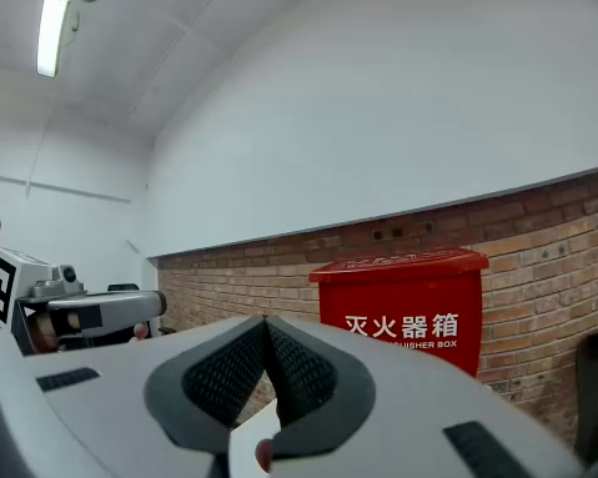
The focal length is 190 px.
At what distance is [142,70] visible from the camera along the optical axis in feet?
3.386

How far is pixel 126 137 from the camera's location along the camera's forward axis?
1691 millimetres

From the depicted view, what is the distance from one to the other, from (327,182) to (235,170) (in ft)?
1.934

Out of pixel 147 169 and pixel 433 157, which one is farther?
pixel 147 169

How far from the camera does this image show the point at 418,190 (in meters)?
0.565

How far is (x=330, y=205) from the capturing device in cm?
72.1

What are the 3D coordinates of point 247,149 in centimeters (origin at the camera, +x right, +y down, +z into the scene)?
(-28.3, -51.5, 97.5)

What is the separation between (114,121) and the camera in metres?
1.457

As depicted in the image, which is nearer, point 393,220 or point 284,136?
point 393,220

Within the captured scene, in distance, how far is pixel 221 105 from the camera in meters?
1.166

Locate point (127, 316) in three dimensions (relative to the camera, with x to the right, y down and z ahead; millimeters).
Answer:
(-146, 72, 119)

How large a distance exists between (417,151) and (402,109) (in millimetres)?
185

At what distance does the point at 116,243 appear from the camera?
1568 millimetres

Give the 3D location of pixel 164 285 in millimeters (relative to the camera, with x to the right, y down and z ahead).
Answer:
(-1476, 547, 1755)

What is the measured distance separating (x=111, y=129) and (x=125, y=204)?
43.95 inches

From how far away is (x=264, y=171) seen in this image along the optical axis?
898 mm

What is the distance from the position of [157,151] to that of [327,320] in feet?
8.869

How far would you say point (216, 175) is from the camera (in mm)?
1109

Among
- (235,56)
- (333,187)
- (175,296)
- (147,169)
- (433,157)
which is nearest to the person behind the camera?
(433,157)

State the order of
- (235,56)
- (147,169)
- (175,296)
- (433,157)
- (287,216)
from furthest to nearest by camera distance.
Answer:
(147,169) > (175,296) > (235,56) > (287,216) > (433,157)

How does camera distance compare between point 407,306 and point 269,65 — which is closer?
point 407,306

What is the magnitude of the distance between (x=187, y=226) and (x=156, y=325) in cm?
150.2

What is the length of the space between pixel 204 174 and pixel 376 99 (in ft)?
3.791
